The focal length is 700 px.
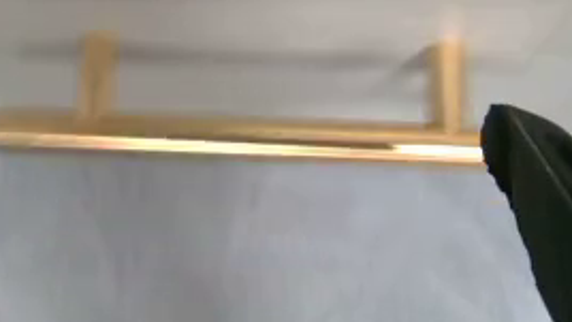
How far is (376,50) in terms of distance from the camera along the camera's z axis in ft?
1.200

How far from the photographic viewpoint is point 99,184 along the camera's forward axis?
643mm

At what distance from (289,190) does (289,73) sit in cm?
26.3

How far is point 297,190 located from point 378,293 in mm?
116

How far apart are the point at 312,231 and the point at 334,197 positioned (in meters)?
0.037

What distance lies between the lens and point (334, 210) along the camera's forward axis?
65.7 cm

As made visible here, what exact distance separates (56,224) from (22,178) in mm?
57

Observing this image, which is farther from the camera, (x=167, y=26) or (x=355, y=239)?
(x=355, y=239)

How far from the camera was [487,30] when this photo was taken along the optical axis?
13.50 inches

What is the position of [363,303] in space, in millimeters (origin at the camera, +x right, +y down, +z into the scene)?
(66, 127, 647)

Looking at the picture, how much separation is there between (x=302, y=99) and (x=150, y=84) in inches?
4.01

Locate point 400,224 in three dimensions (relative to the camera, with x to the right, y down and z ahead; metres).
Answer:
(0.100, 0.057, 0.660)

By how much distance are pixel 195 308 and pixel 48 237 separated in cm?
15.2

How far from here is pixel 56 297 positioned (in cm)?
62.5

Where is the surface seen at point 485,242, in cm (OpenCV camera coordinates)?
(17.5, 7.2, 66.6)

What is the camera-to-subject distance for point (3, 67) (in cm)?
37.6

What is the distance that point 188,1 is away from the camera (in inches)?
11.45

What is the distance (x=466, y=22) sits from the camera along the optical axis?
33.2cm

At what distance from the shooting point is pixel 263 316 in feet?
2.093
